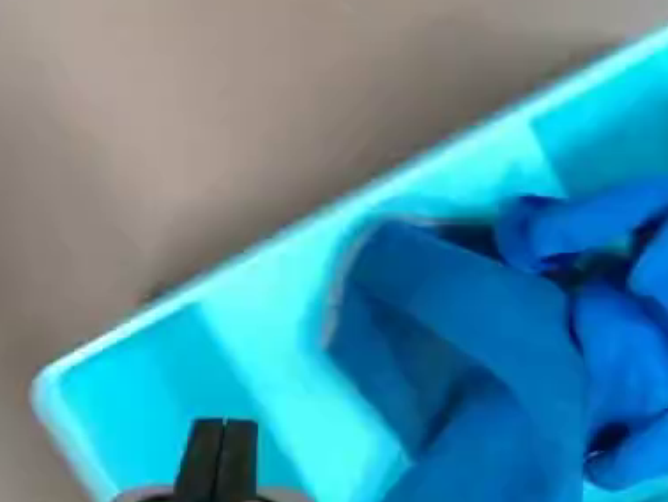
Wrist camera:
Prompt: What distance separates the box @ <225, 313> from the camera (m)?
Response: 0.360m

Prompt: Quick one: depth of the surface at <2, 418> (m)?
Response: 0.366m

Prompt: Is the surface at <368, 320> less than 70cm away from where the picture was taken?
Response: yes

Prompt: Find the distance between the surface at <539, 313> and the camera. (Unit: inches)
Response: 12.8in

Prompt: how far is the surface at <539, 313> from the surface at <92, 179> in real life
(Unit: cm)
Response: 23.0cm

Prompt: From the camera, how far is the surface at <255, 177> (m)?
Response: 0.350m

